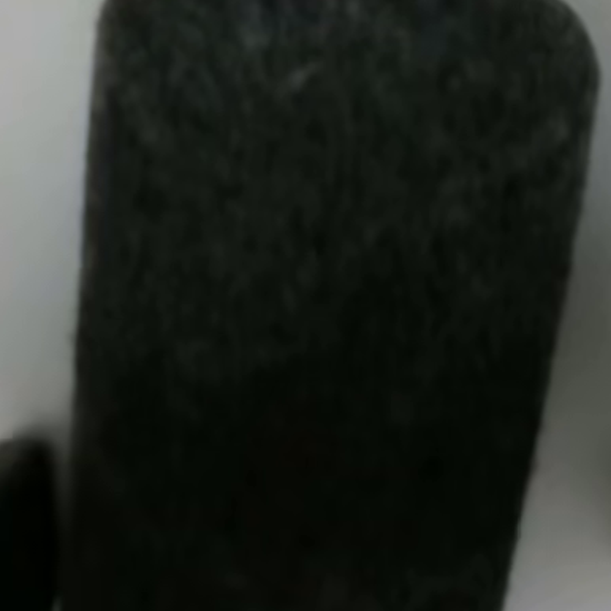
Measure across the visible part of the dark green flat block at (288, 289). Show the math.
True size ≈ 5.6 cm
Edges: (82, 275), (561, 308)
Apparent size = √((561 − 82)² + (308 − 275)²) = 480 px
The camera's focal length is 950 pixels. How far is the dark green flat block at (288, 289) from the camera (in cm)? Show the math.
Distance = focal length × true size / apparent size = 950 × 5.6 / 480 = 11.1 cm
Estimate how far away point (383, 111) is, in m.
0.105
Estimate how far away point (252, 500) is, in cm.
11.6
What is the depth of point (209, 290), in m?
0.109
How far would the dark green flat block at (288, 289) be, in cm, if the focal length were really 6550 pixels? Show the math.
Distance = focal length × true size / apparent size = 6550 × 5.6 / 480 = 76.4 cm
